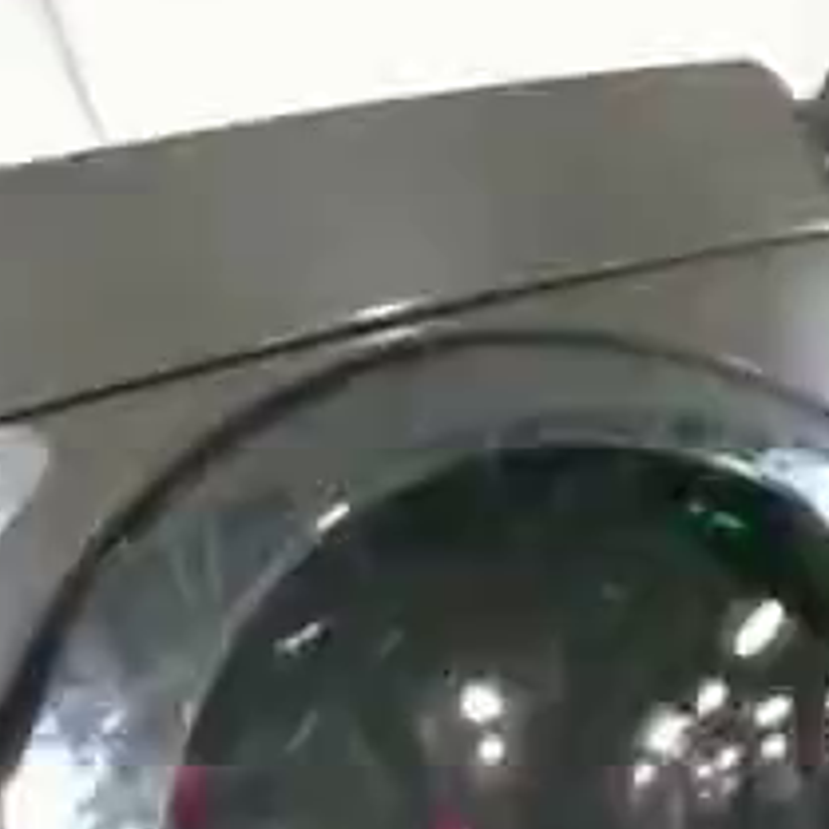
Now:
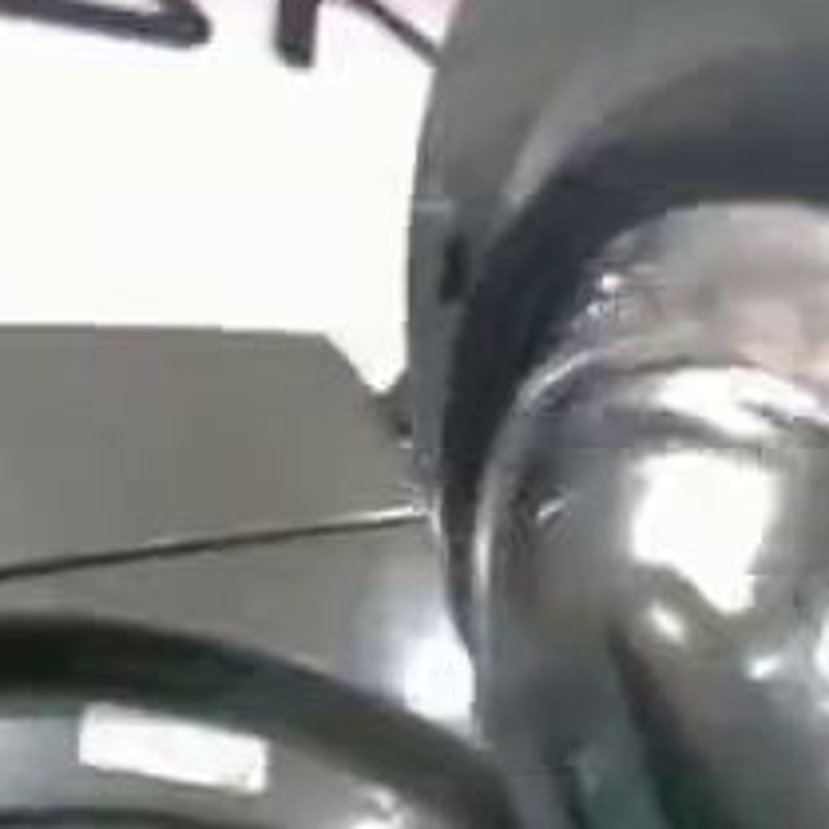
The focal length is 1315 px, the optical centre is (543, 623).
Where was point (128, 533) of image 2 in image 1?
[590, 261]
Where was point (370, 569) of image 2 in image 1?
[787, 280]
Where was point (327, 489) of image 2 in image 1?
[753, 201]
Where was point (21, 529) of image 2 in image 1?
[511, 263]
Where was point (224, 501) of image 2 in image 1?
[665, 228]
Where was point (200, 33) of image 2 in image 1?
out of view
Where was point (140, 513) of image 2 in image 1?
[599, 243]
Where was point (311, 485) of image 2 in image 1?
[739, 207]
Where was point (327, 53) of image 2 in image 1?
out of view
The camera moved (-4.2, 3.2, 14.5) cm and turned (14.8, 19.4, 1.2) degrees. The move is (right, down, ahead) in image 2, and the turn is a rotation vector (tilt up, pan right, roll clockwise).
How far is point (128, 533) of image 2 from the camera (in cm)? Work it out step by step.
Match in image 1: (590, 261)
Lens distortion: small
With the camera's turn undone = (590, 261) rotated by (-14.8, -19.4, -1.2) degrees = (132, 608)
Disparity in y = 608 - 533 = 75 px
Pixels from centre = 608 - 623 = -15 px
Depth = (focal length · move down - pixels from centre · move ahead) / disparity = (1315 · 3.2 - (-15) · 14.5) / 75 = (4208 - (-217.5)) / 75 = 4425.5 / 75 = 59.0 cm
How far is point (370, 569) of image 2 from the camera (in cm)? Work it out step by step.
Match in image 1: (787, 280)
Lens distortion: small
With the camera's turn undone = (787, 280) rotated by (-14.8, -19.4, -1.2) degrees = (331, 631)
Disparity in y = 631 - 569 = 62 px
Pixels from centre = 631 - 623 = 8 px
Depth = (focal length · move down - pixels from centre · move ahead) / disparity = (1315 · 3.2 - 8 · 14.5) / 62 = (4208 - 116) / 62 = 4092 / 62 = 66.0 cm
